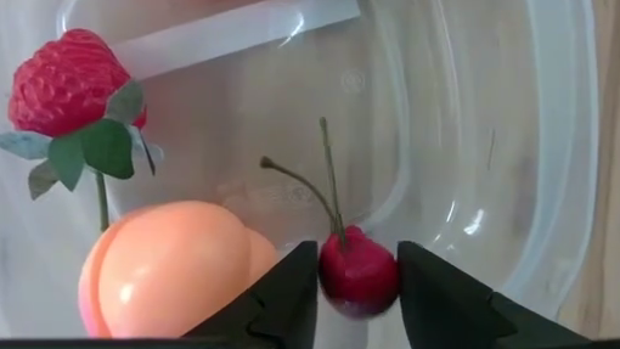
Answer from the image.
1. With respect to the stem at pixel (333, 185), what is the relative position of the dark-red cherry at pixel (360, 290) along the camera's left/right, up/down and forward/back axes?
0.6 cm to the right / 2.6 cm down / 3.9 cm back
2. Toward the strawberry at pixel (71, 80): must the dark-red cherry at pixel (360, 290) shift left or right in the frame?
Left
3. Up or down: where is the strawberry at pixel (71, 80) in the image relative to the stem at pixel (333, 185)?
Up
